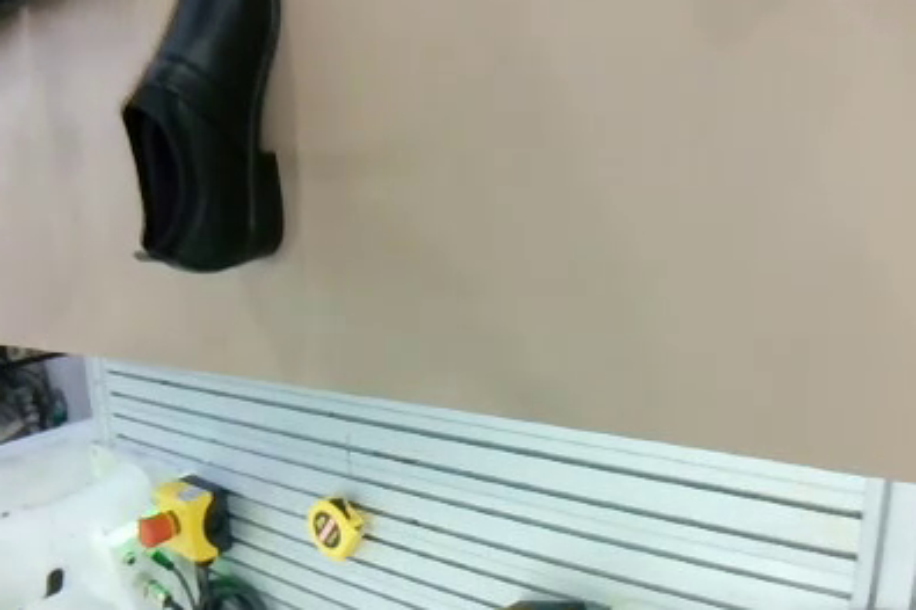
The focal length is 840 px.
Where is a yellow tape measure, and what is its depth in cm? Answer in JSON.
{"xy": [335, 525], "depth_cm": 82.5}
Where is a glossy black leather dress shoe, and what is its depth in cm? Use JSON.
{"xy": [212, 189], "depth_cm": 51.6}
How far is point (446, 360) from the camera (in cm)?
52.4
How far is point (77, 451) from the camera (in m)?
2.090
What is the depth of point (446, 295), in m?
0.509
